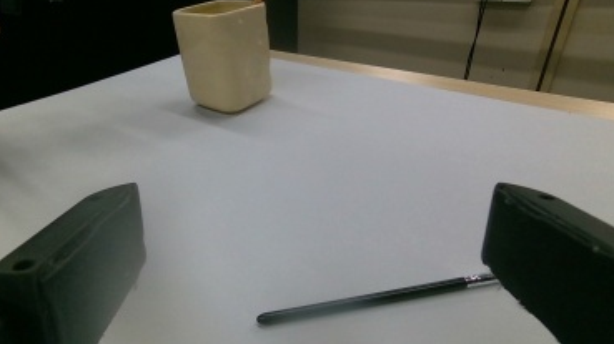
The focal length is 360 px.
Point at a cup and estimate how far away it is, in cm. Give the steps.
Position in the image: (223, 54)
Edges: (181, 60), (269, 41)
Size in the image = √((269 − 181)² + (60 − 41)²) = 90 px
Real size ≈ 10.1 cm
Distance from the camera = focal length × real size / size in the image = 360 × 10.1 / 90 = 40.4 cm
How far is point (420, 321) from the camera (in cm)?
18.3
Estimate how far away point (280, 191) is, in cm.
28.8
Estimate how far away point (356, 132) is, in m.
0.36
